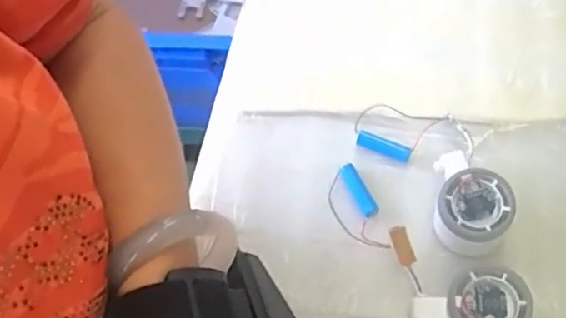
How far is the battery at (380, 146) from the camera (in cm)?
52.6
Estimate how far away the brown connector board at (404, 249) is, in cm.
47.5
